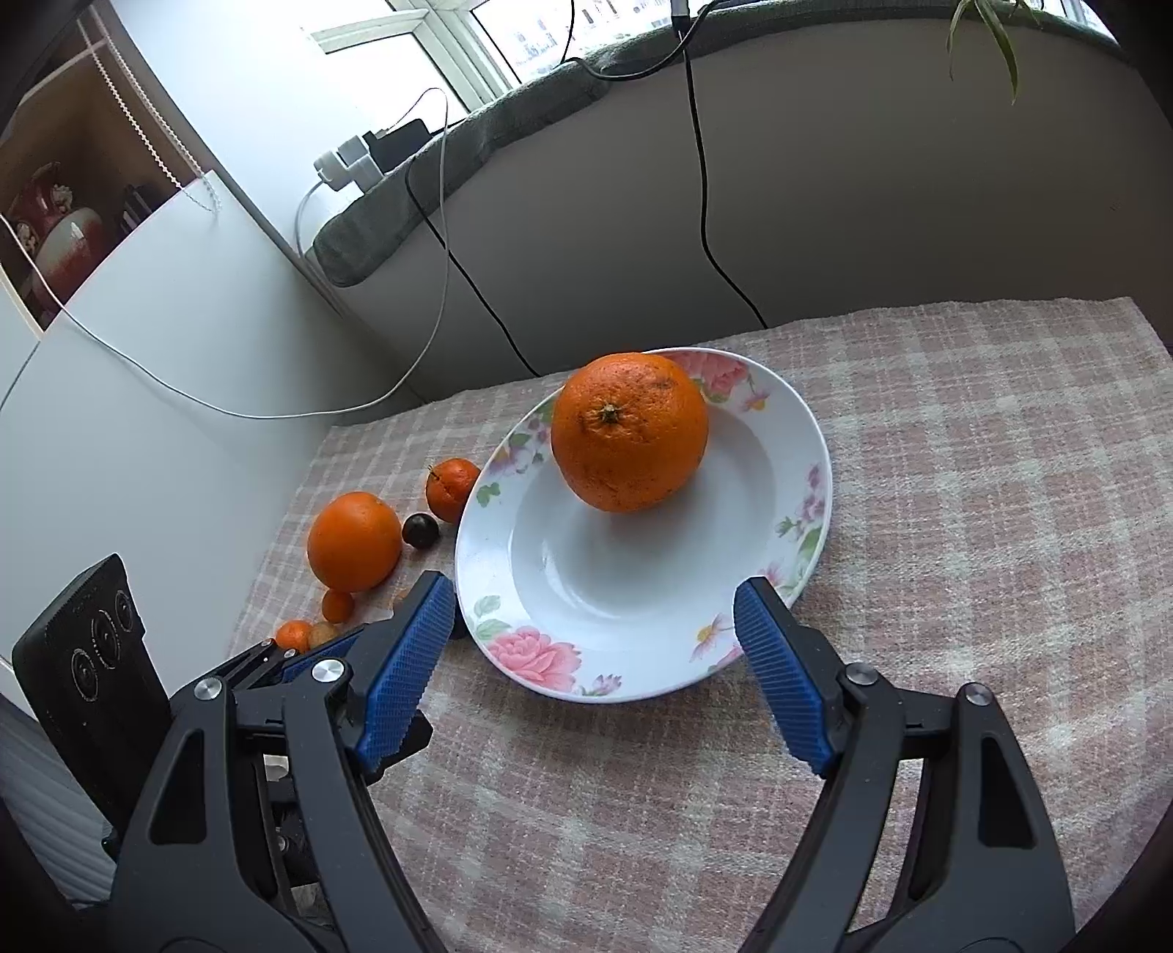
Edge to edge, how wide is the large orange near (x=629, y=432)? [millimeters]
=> Just about 69 millimeters.
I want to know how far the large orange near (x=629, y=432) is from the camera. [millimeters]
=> Around 181 millimeters.
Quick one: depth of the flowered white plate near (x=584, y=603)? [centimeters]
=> Depth: 20.1 centimeters.
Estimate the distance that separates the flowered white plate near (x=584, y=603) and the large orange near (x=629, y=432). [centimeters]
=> I get 8.2 centimeters.
